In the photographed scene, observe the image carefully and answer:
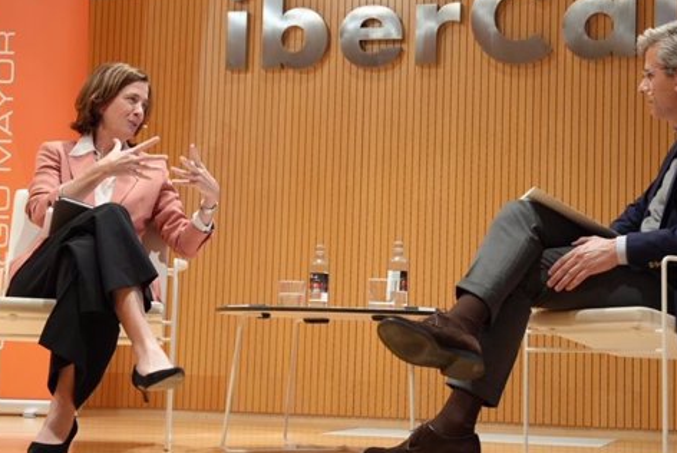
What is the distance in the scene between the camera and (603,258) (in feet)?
10.4

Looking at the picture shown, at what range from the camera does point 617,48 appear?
5.65m

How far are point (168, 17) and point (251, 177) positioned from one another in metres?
0.98

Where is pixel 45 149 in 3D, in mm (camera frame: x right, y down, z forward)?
(-1001, -263, 4073)

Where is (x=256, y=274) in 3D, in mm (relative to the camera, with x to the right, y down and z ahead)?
(-423, 247, 6105)

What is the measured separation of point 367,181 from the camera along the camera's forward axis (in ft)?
19.7

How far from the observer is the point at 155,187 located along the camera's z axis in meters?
4.12

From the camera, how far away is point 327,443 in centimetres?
460

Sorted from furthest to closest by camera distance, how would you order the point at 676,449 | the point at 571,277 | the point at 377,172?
the point at 377,172, the point at 676,449, the point at 571,277

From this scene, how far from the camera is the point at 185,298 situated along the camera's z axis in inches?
243

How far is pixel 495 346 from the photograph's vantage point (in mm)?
3149

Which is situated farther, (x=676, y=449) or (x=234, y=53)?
(x=234, y=53)

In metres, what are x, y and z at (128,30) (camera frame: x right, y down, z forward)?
(-1.13, -1.05, 6.36)

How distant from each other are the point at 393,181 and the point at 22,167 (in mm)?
1832

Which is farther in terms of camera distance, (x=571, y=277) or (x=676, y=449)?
(x=676, y=449)

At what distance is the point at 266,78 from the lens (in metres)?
6.18

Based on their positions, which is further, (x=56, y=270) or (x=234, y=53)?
(x=234, y=53)

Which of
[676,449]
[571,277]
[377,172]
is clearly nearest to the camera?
[571,277]

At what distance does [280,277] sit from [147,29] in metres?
1.53

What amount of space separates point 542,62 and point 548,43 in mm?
96

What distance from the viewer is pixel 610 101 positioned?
568 cm

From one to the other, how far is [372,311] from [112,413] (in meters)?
3.04

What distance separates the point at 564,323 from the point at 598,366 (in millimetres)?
2365
